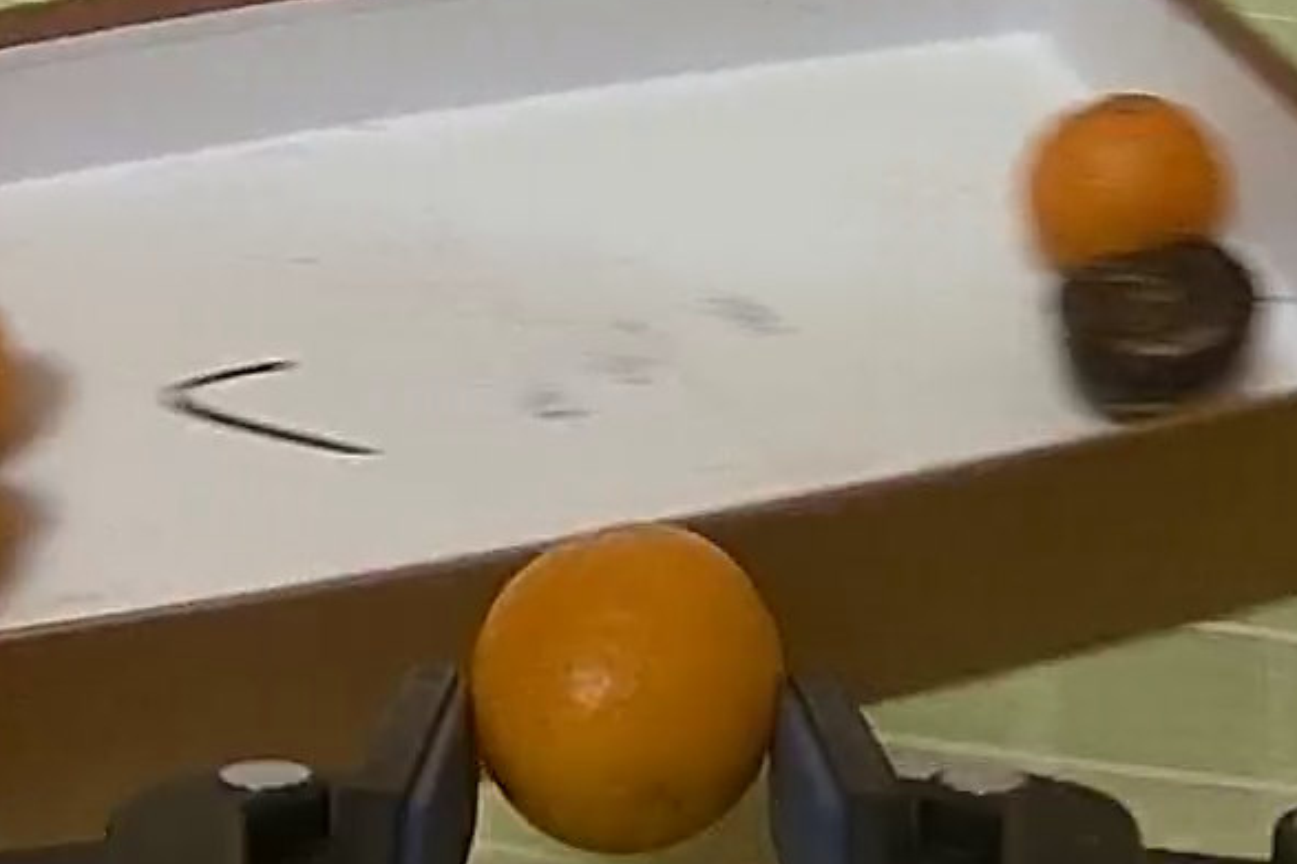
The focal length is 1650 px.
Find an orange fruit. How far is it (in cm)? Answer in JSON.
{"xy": [626, 670], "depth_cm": 14.5}
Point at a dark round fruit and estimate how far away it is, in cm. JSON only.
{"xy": [1154, 330], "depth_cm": 27.7}
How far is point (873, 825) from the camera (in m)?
0.11
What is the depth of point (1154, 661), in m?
0.24
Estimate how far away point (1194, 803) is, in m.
0.22
